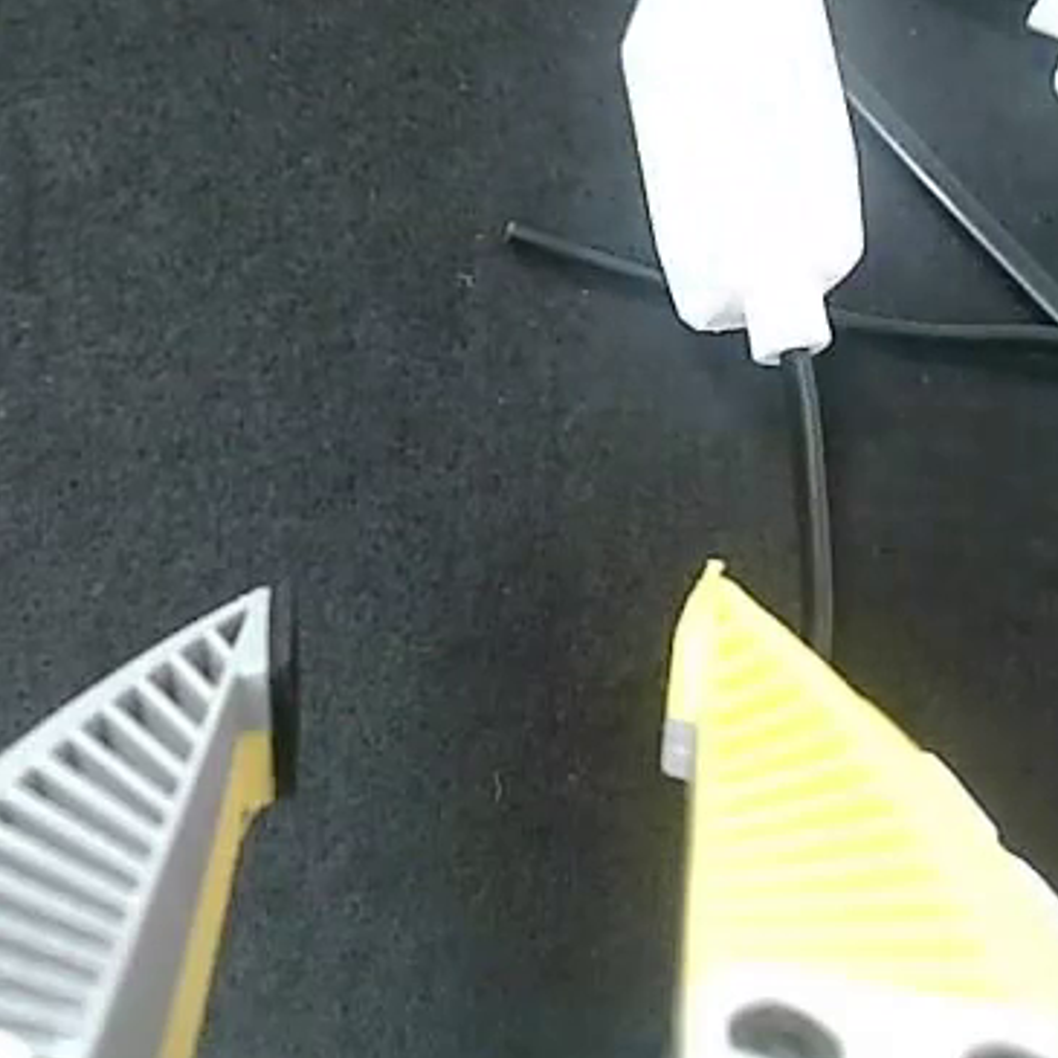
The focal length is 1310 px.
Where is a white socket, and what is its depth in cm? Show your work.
Location: (746, 123)
Edge pixels: (641, 167), (849, 127)
Apparent size = √((849 − 641)² + (167 − 127)²) = 212 px
Real size ≈ 2.7 cm
Depth = focal length × real size / apparent size = 1310 × 2.7 / 212 = 16.7 cm
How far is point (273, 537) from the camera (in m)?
0.18
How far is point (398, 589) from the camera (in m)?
0.18
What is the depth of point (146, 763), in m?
0.10
